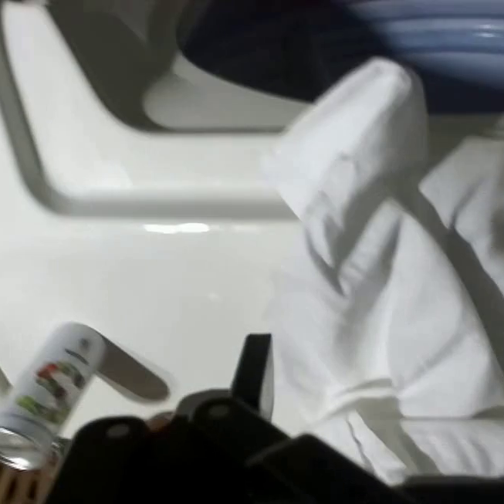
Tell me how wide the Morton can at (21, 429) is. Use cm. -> 3.8
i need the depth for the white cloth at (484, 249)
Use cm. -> 32.5
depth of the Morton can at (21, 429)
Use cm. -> 33.2
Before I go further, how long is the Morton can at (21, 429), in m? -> 0.097
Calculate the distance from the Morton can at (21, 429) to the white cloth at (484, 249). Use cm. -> 29.0
